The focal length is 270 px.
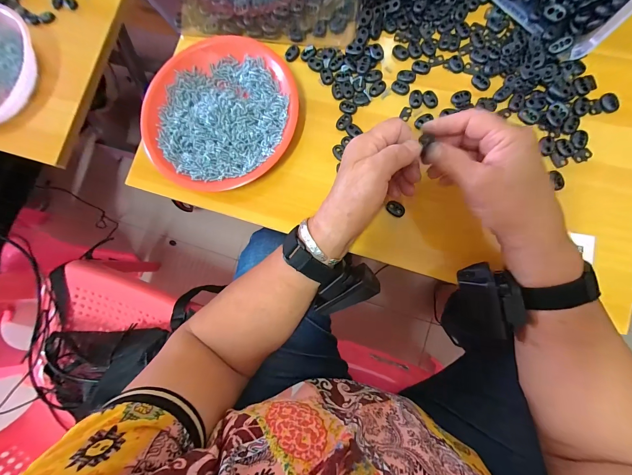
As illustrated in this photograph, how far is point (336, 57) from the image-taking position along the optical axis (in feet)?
1.110

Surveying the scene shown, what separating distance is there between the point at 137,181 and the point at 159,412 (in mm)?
280

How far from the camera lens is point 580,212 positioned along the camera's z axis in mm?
297

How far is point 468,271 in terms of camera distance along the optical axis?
244 mm

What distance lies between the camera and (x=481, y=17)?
1.065 ft

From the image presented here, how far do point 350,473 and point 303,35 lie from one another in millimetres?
451

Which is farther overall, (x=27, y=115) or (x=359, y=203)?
(x=27, y=115)

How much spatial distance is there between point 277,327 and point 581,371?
258 millimetres

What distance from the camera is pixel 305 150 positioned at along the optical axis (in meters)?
0.339

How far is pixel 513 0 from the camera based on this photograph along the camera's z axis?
30.8 cm

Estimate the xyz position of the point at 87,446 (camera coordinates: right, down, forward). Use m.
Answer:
(-0.140, 0.128, 0.167)

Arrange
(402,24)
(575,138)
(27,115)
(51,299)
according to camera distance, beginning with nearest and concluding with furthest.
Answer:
(575,138)
(402,24)
(27,115)
(51,299)

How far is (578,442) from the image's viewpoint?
0.221 m

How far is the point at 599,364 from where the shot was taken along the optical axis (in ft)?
0.686

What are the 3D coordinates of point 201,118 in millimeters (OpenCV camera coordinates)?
(-141, -146, 334)

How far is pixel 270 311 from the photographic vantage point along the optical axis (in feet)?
0.904

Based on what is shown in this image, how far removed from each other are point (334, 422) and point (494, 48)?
0.429 metres

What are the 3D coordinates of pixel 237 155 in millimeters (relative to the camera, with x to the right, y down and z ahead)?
(-95, -100, 330)

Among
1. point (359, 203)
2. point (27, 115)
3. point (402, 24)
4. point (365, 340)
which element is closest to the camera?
point (359, 203)

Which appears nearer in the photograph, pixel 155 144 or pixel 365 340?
pixel 155 144

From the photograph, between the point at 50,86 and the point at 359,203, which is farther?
the point at 50,86

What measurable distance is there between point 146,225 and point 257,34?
0.753 metres

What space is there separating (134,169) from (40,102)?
186 millimetres
